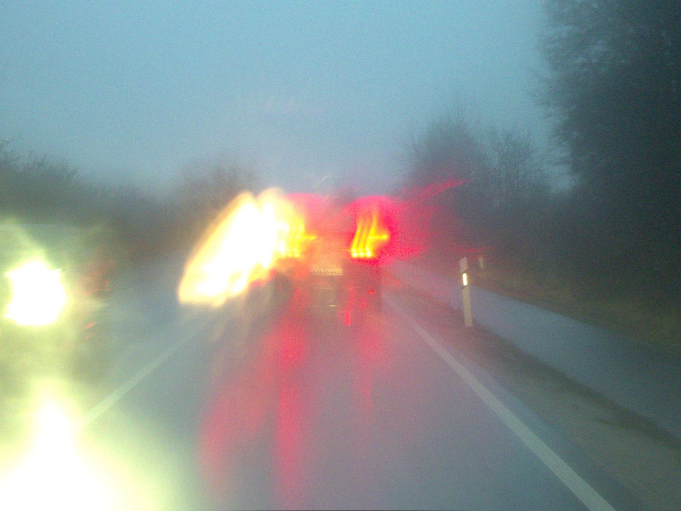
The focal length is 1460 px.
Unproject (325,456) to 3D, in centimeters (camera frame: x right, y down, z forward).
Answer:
(-22, 294, 2151)

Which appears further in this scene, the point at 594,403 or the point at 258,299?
the point at 258,299

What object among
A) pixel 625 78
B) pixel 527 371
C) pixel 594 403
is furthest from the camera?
pixel 625 78

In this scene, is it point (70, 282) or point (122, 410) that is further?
point (70, 282)

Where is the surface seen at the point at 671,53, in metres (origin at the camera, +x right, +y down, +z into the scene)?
(7.18, -4.36, 31.57)

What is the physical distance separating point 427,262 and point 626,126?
11395mm

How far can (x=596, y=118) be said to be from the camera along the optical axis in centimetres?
3454

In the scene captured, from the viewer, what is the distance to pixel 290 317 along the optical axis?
21692mm

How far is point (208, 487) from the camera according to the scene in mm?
8668

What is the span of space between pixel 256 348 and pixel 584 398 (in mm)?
7894

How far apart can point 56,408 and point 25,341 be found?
77 centimetres

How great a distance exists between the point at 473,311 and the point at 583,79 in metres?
11.1

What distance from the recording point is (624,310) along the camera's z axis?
31.1 m

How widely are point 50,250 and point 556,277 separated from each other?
31.7 m

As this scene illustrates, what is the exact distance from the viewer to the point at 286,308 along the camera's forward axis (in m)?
21.7

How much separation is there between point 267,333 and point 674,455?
446 inches

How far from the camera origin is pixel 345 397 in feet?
71.1

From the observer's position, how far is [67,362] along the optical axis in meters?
15.6

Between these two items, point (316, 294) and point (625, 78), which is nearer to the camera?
point (316, 294)

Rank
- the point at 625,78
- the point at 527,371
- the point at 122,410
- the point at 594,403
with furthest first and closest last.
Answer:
the point at 625,78 → the point at 527,371 → the point at 594,403 → the point at 122,410

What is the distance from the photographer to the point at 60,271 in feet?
51.3

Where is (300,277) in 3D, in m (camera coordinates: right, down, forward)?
(-0.60, 0.33, 21.75)

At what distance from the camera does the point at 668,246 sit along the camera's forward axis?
2283 inches
